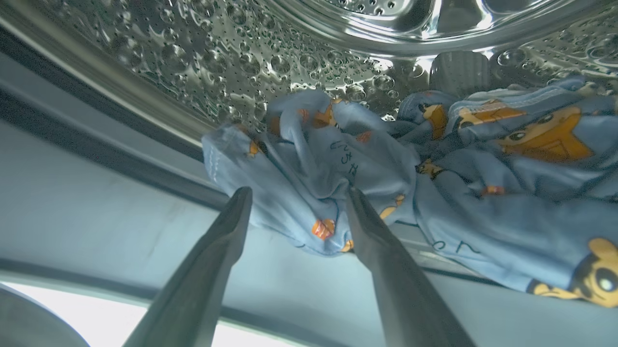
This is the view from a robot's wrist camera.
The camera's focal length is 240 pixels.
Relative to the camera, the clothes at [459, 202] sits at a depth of 117 mm.
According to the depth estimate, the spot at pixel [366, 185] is 121 mm from the camera.
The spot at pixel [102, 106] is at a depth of 135 mm.
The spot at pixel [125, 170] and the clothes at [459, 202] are 189 mm apart.
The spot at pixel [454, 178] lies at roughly 122 mm from the camera.
